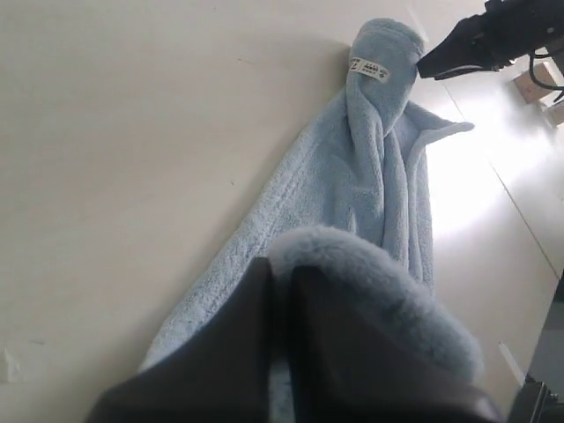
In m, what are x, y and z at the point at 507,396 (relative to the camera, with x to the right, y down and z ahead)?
(0.242, 0.218, 0.468)

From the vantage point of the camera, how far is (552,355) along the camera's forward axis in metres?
0.574

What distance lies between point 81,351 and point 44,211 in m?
0.078

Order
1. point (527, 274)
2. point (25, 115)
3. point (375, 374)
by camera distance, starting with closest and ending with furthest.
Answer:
point (375, 374)
point (25, 115)
point (527, 274)

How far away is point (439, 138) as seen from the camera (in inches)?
23.57

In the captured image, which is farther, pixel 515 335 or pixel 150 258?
pixel 515 335

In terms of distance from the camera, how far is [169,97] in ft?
1.103

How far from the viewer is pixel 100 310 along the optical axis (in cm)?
23.8

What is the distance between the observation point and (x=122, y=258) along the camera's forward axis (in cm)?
25.8

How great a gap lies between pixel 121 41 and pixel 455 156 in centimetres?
49.9

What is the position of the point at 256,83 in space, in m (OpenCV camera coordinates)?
(-0.023, -0.104, 0.414)

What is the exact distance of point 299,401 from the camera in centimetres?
9.5

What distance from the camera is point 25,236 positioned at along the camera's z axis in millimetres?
230

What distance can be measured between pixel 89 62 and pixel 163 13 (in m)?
0.100

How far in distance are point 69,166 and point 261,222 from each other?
0.142 meters

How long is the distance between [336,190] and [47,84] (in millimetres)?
255

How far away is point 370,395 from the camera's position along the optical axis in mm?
55

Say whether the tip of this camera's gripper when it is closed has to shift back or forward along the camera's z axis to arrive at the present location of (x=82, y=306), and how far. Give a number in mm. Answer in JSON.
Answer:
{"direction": "forward", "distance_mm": 113}

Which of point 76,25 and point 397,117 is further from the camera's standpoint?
point 397,117

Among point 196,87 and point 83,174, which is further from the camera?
point 196,87

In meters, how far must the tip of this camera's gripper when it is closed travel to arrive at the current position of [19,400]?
0.158

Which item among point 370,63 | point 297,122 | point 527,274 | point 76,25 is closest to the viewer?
point 76,25

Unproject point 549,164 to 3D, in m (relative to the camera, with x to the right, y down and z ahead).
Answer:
(0.583, -0.060, 0.950)

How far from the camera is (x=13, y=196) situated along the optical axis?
23.5 cm

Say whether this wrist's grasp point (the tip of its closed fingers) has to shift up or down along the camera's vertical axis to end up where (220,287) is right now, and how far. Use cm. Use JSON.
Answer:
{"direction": "down", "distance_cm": 3.2}

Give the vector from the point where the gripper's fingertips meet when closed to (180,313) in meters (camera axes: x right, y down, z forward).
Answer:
(-0.063, 0.042, 0.146)

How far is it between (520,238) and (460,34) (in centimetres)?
37.0
